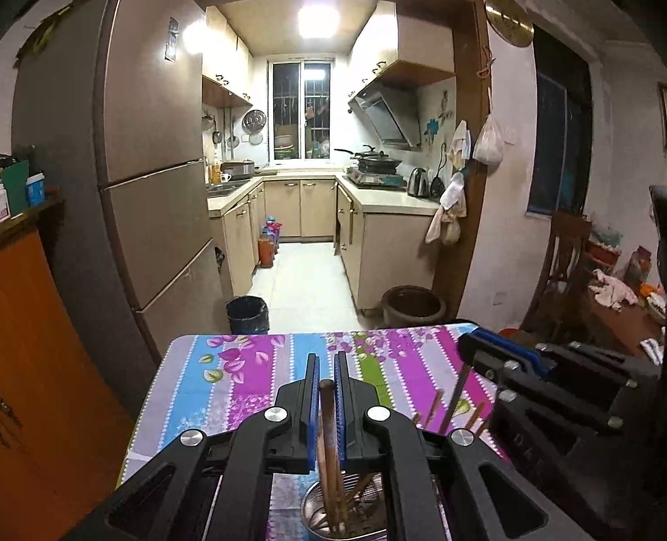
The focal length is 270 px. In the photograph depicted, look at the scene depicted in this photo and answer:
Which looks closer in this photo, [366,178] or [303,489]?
[303,489]

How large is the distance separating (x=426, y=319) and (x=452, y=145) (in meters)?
0.963

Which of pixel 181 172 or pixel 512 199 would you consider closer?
pixel 181 172

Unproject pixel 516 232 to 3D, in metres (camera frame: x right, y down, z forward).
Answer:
(1.081, -0.239, 1.356)

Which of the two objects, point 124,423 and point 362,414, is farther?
point 124,423

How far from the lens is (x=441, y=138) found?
157.1cm

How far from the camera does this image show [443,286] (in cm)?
168.1

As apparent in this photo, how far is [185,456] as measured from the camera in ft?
0.167

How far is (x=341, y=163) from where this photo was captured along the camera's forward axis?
3.250m

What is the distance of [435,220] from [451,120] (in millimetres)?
674

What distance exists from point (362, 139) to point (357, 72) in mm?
932

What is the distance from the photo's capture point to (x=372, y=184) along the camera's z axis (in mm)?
2024

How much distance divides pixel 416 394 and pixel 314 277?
6.631ft

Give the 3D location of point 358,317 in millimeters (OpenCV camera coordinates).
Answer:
(180, 330, 1913)

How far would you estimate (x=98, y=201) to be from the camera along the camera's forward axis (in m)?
0.477

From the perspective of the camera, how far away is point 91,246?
523 millimetres

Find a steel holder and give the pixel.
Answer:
(353, 515)

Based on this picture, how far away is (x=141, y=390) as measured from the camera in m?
0.747

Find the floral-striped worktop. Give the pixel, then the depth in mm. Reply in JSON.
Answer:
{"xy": [246, 368], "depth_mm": 510}
